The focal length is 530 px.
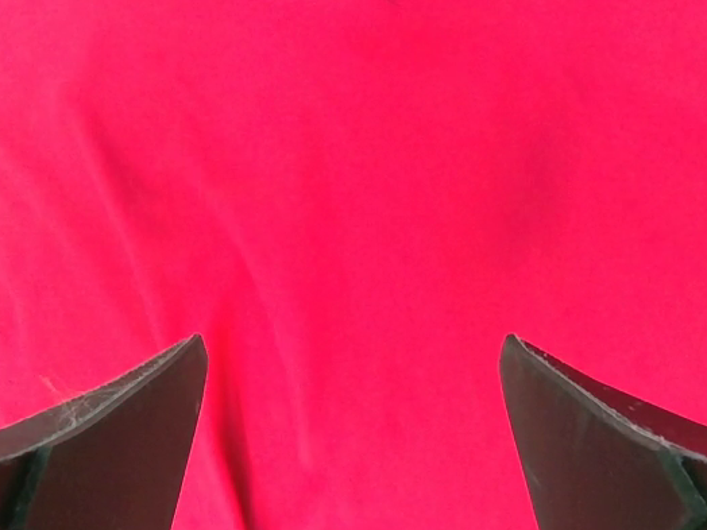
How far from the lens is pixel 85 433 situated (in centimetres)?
8.4

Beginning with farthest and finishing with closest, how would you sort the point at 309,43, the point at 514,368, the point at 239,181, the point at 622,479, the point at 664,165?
the point at 239,181 → the point at 309,43 → the point at 664,165 → the point at 514,368 → the point at 622,479

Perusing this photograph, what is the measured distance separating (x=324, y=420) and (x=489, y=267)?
0.120 meters

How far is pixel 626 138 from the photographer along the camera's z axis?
22.3cm

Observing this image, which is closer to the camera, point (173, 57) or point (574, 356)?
point (574, 356)

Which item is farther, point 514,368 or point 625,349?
point 625,349

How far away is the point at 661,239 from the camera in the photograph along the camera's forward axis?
0.224 meters

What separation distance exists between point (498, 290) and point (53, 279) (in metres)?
0.266

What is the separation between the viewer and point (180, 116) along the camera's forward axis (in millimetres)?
285

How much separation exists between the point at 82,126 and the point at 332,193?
0.514ft

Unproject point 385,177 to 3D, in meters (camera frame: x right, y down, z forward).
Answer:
(0.015, -0.042, 0.257)

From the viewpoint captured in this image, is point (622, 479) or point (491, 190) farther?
point (491, 190)

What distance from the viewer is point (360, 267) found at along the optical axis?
0.267 meters

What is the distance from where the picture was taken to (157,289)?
0.998ft

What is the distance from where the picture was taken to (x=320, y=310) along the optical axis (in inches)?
10.87

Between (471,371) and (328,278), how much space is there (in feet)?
0.280

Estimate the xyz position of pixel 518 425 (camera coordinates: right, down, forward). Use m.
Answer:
(0.042, 0.040, 0.131)

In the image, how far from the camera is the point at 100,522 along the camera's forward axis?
0.088m

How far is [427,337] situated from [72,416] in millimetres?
191

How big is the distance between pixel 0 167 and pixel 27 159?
0.022 metres

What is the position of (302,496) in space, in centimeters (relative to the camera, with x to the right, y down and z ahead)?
(-2.8, 13.0, 29.2)

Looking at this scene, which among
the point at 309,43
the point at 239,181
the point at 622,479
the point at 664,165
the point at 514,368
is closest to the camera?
the point at 622,479

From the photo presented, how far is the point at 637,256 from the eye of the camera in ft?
0.746
